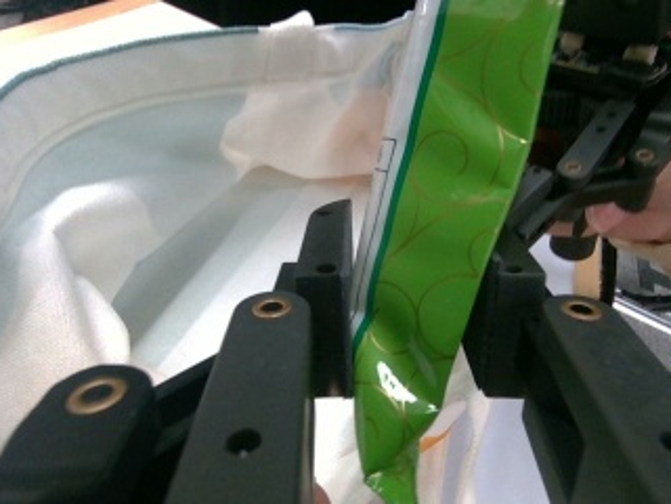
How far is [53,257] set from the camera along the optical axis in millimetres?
166

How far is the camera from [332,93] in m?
0.272

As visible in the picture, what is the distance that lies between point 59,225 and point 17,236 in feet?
0.047

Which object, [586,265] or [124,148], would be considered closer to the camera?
[124,148]

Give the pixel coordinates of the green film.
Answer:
(430, 242)

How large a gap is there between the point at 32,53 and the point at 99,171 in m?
0.278

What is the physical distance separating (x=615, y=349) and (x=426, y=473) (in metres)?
0.178

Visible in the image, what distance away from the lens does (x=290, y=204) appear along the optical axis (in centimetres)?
33.2

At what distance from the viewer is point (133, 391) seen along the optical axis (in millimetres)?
61

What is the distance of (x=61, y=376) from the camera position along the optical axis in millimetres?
148

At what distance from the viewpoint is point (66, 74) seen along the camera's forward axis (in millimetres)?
175

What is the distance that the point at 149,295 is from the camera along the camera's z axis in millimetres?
258

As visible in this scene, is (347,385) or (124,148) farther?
(124,148)

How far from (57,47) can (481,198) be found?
46.0 centimetres

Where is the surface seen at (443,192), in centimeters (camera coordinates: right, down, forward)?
(2.0, -1.1, 8.3)

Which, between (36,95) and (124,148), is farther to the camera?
(124,148)

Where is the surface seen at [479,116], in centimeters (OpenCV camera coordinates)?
(2.6, -2.5, 8.1)

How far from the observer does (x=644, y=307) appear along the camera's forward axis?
1.138 meters
